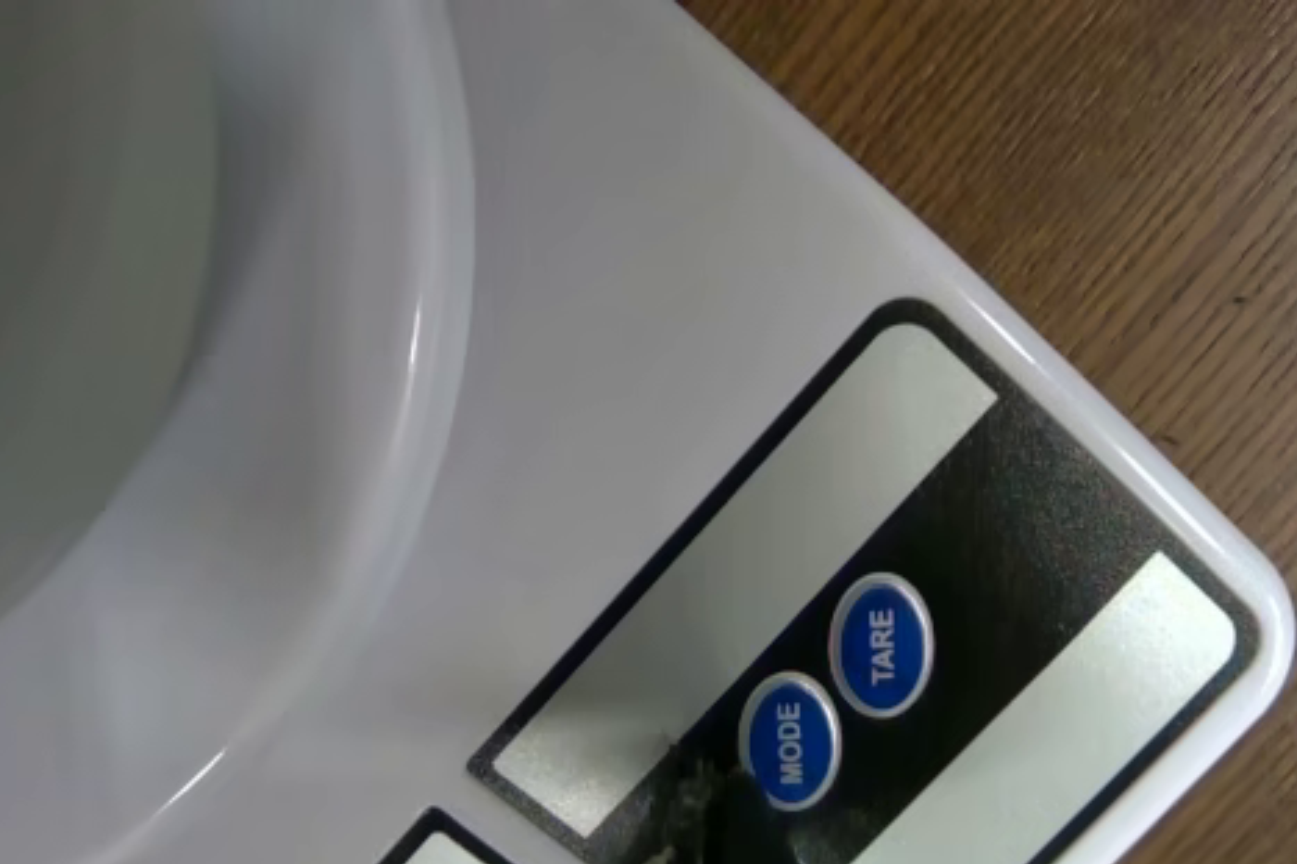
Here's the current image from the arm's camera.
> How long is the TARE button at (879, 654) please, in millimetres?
About 16 mm.
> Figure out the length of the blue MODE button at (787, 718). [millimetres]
About 15 mm.
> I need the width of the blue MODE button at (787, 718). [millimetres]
About 11 mm.
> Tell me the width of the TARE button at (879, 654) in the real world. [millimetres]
About 11 mm.
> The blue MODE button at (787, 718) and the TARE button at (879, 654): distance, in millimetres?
About 12 mm.
